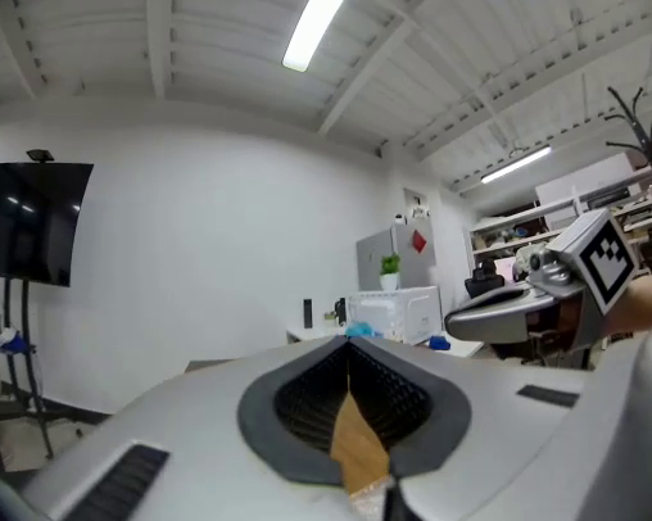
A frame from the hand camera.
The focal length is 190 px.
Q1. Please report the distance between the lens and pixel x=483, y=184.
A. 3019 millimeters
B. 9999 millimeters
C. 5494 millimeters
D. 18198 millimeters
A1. A

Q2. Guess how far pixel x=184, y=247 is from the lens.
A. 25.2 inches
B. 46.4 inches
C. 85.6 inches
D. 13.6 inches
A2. B

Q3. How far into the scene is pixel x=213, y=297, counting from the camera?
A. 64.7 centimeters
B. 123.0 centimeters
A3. B

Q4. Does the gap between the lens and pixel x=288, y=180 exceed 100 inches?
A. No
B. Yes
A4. A

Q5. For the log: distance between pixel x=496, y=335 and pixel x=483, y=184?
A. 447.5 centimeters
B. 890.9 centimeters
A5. A

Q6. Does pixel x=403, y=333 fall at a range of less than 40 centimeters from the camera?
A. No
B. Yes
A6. A

